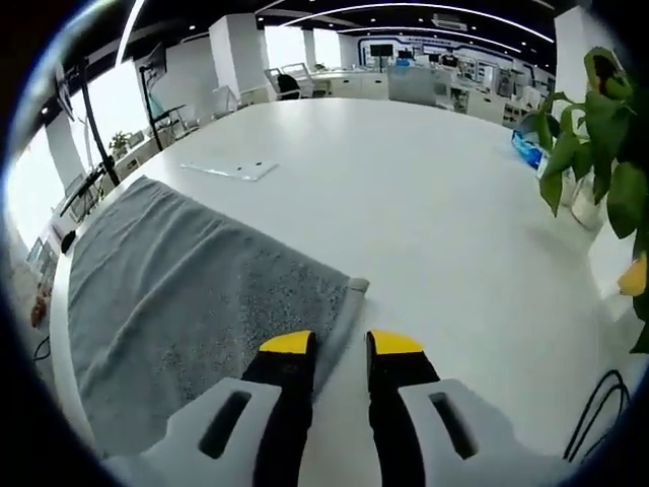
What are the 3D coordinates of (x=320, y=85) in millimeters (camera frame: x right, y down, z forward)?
(-189, -1980, 2297)

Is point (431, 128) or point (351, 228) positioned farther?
point (431, 128)

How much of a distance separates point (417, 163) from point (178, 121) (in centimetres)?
253.6

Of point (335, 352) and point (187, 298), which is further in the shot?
point (187, 298)

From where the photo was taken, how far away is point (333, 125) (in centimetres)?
42.0

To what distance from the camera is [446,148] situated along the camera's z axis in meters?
0.306

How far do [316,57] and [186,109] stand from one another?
162.89 inches

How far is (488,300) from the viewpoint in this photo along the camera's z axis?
0.124 meters

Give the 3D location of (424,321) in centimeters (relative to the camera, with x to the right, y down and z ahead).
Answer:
(5.8, 5.5, 12.4)

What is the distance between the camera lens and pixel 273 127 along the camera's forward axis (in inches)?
18.36

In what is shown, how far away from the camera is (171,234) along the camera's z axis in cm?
20.8

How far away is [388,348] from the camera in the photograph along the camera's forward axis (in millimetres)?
85

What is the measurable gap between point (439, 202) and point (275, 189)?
18.9 centimetres

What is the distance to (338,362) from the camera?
0.111 meters

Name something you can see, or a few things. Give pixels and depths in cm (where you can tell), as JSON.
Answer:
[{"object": "clear sheet", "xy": [228, 169]}, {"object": "potted plant", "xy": [588, 132]}, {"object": "towel", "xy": [183, 294], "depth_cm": 14.8}]

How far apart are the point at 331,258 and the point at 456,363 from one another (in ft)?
0.395

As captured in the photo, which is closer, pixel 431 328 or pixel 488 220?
pixel 431 328

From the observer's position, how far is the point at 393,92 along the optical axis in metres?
1.619
